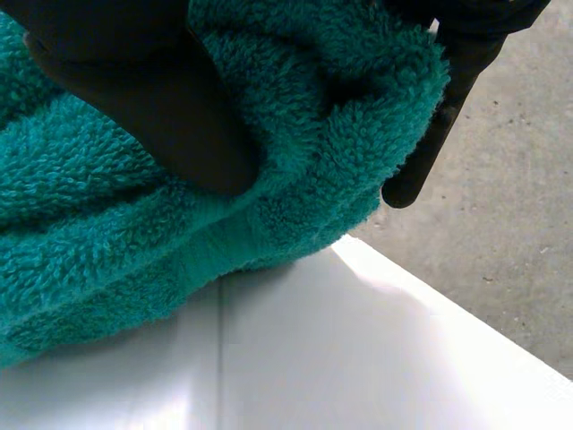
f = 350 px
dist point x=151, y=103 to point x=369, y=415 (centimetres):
11
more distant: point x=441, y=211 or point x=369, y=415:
point x=441, y=211
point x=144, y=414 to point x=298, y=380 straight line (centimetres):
5
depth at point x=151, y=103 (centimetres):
7
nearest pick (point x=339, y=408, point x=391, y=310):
point x=339, y=408
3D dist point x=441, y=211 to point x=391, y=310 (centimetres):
42
